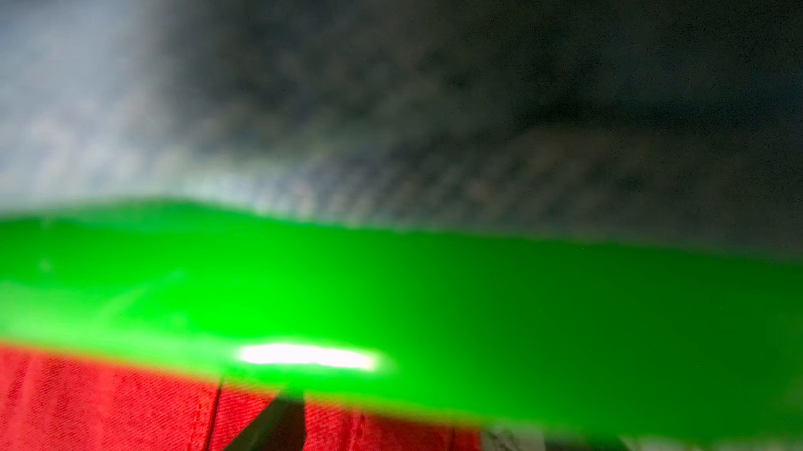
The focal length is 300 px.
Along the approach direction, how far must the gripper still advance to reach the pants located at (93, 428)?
The approach-axis offset between the TCP and the pants located at (93, 428) is 22 mm.

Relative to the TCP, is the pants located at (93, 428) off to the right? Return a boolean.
False

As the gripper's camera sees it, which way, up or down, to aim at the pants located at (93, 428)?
For the fingers to point right at the pants located at (93, 428), the wrist-cam view says move down.

